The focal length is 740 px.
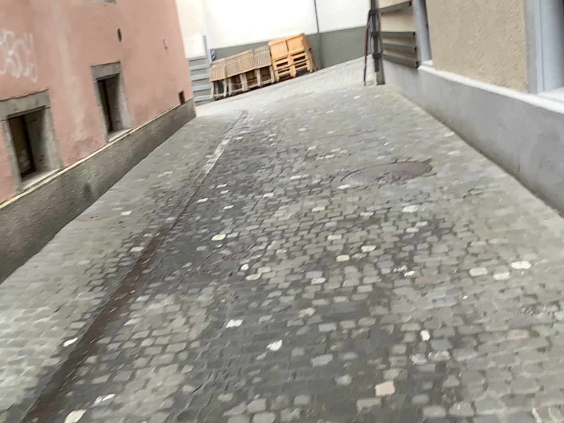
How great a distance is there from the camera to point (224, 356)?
3336 millimetres

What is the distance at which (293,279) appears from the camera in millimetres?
4078

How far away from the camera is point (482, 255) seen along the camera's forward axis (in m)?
3.92

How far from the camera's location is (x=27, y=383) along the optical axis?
3.35 m

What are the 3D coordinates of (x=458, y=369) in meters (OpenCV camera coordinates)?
(0.67, 0.60, 2.86)

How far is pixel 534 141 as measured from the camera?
465 centimetres

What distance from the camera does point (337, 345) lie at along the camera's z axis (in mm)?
3236

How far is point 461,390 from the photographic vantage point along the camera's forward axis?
107 inches

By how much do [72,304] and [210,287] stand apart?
2.62ft

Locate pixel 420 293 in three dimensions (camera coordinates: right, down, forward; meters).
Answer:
(0.67, 0.40, 3.60)

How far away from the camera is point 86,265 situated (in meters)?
4.84

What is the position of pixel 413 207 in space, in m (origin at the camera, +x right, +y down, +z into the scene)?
(0.88, -0.03, 4.95)

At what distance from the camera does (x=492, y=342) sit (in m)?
3.01
